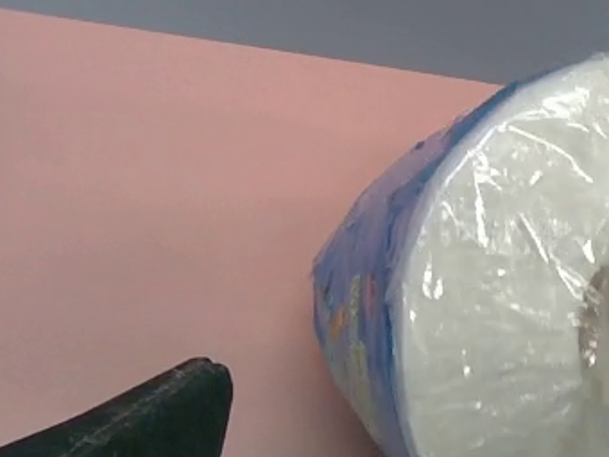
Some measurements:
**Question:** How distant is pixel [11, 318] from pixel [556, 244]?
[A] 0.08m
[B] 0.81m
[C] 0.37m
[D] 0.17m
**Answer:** [D]

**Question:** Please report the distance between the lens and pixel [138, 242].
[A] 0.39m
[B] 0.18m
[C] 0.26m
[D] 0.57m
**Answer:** [C]

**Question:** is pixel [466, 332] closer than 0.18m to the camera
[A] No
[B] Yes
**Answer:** [B]

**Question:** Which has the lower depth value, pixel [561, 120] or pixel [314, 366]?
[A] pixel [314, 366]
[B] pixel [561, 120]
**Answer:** [B]

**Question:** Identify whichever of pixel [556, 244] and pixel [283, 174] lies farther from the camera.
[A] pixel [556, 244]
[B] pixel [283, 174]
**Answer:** [B]

